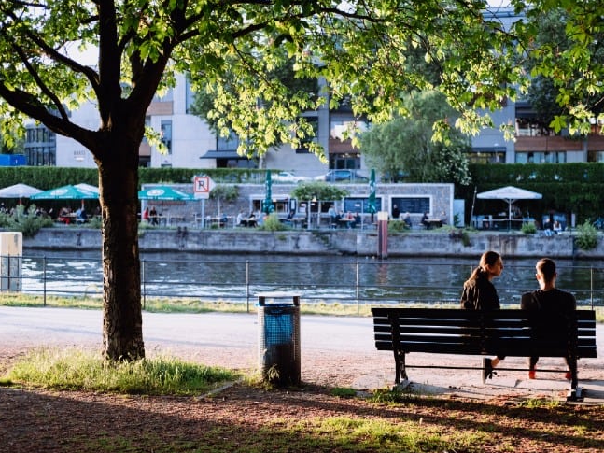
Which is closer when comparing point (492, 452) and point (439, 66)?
point (492, 452)

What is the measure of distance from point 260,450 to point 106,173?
4157mm

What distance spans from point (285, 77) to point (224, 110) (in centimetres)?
5687

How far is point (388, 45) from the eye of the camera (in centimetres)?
1158

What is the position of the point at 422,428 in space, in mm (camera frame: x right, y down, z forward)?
(971, 1626, 7042)

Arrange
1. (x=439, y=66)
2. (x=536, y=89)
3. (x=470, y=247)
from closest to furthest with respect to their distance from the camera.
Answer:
(x=439, y=66), (x=470, y=247), (x=536, y=89)

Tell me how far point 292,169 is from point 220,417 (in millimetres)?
68647

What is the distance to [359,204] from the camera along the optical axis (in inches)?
2318

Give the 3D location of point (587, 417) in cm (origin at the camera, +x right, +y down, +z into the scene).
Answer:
(247, 165, 753)

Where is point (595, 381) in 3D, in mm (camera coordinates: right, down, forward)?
(3076, 1626, 9132)

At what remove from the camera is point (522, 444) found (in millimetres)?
6609

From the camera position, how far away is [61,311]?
1772 centimetres

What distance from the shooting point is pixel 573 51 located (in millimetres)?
8768

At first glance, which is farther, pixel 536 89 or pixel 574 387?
pixel 536 89

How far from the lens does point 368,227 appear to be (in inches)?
2089

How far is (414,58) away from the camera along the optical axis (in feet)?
203

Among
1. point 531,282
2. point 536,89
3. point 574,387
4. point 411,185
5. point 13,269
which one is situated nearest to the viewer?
point 574,387

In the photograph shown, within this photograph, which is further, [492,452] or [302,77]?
[302,77]

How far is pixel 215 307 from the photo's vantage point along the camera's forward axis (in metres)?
18.9

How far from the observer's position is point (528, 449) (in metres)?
6.45

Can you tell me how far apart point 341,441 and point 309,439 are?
0.81ft

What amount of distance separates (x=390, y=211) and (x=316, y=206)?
19.2 ft

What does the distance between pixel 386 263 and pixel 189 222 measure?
23.6 metres
